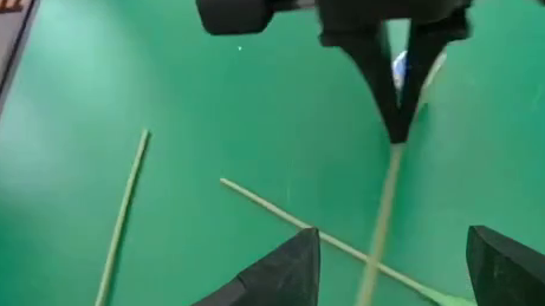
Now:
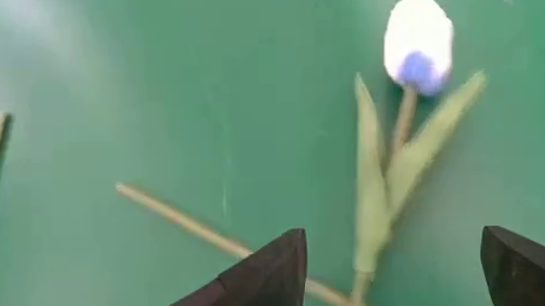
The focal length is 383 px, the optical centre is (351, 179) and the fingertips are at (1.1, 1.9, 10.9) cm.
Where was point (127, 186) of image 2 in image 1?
[227, 179]
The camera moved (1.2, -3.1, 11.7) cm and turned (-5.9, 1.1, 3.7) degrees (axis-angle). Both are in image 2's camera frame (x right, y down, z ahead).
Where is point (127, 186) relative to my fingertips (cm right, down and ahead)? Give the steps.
Same point in image 1: (227, 179)
Lens distortion: small
Without the rotation = (227, 179) rotated by (5.9, -1.1, -3.7) degrees = (217, 148)
Shift in x = 217 - 127 = 90 px
Pixels from centre = 217 - 351 = -134 px
Depth = (focal length × move right - pixels from centre × move ahead) / shift = (383 × 1.2 - (-134) × 11.7) / 90 = (459.6 - (-1567.8)) / 90 = 2027.4 / 90 = 22.5 cm
Right of the camera = (x - centre x) × depth / focal length = (127 - 351) × 22.5 / 383 = -13.2 cm
Down from the camera = (y - centre y) × depth / focal length = (186 - 179) × 22.5 / 383 = 0.4 cm
From the fingertips = (right, down, depth) - fingertips = (-13.2, 0.4, 22.5) - (1.1, 1.9, 10.9) = (-14.3, -1.5, 11.6) cm
Between the fingers? no
